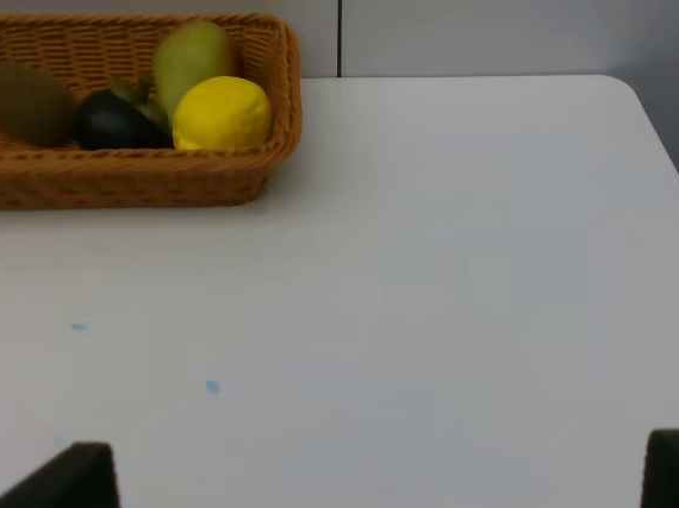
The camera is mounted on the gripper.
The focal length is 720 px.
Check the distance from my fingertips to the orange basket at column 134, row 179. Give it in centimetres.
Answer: 42.5 centimetres
